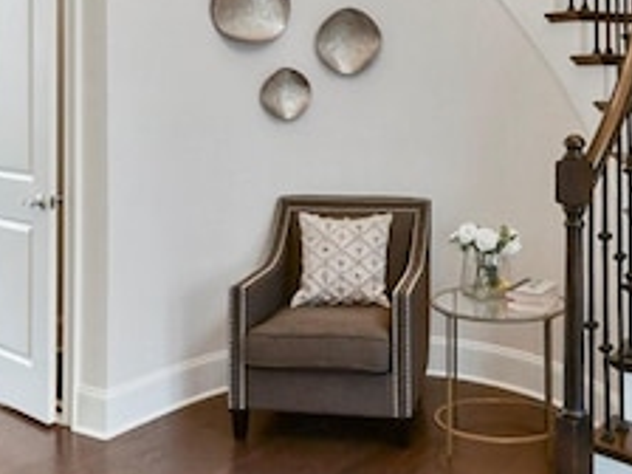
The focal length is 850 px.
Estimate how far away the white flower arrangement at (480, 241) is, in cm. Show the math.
Opposite edges: (449, 239), (521, 244)
Physical size ≈ 27.1 cm
Apparent size = sqrt((521 - 449)^2 + (244 - 239)^2) = 72 px
Depth = focal length * physical size / apparent size = 850 * 27.1 / 72 = 319.9 cm
